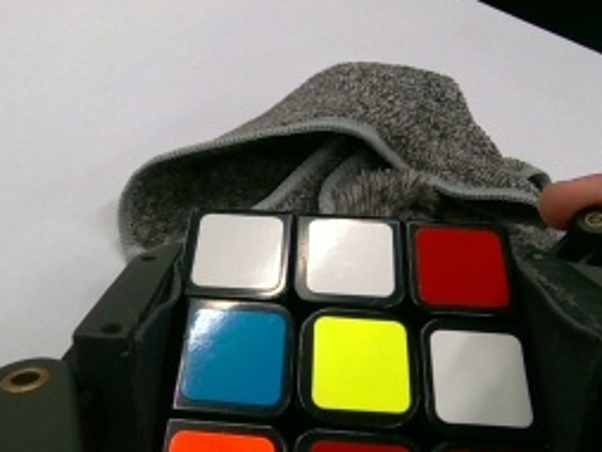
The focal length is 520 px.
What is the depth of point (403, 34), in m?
0.372
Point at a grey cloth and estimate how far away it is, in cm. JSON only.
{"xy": [370, 146], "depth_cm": 20.9}
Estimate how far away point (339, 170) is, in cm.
20.6
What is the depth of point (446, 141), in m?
0.228
